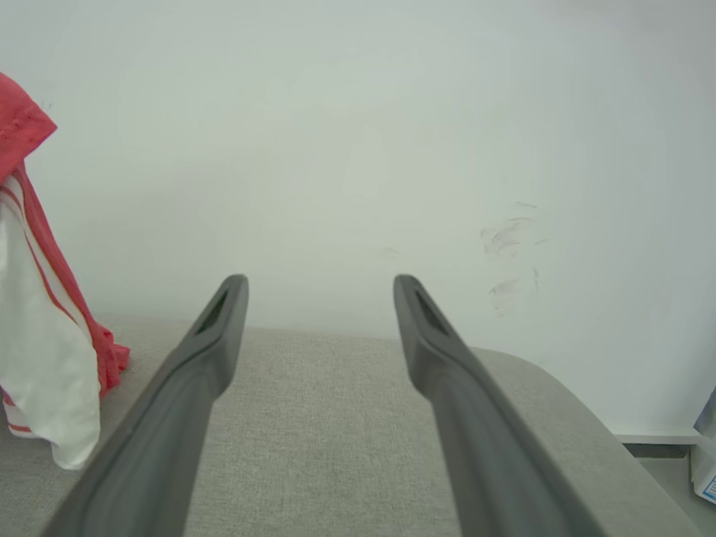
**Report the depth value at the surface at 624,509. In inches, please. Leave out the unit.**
11.6

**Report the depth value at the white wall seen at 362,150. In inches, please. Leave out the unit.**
22.1

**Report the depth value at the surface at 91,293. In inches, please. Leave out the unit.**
22.7

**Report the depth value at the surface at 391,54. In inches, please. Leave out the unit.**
20.6

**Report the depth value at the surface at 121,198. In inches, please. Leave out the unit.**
21.1

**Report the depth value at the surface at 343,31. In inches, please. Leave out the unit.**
19.9

